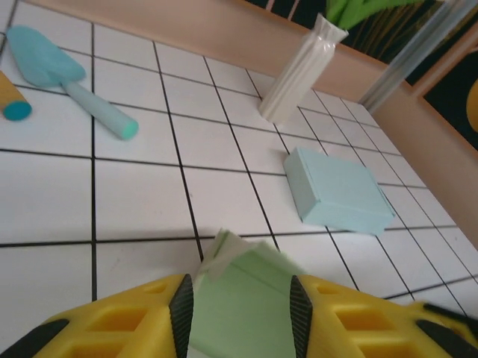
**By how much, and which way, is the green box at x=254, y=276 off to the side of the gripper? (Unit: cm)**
right 1.5

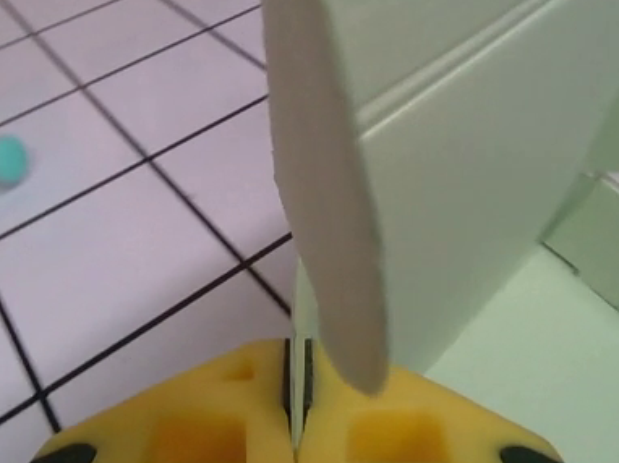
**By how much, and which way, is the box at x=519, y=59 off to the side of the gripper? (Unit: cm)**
right 3.4

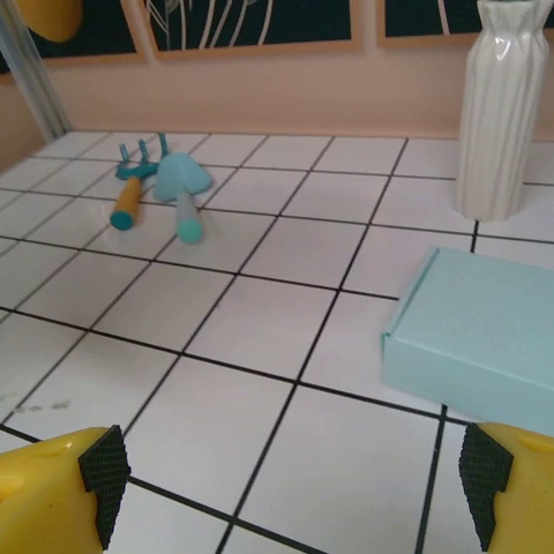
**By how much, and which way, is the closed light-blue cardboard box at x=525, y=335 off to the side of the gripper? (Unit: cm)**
right 14.3

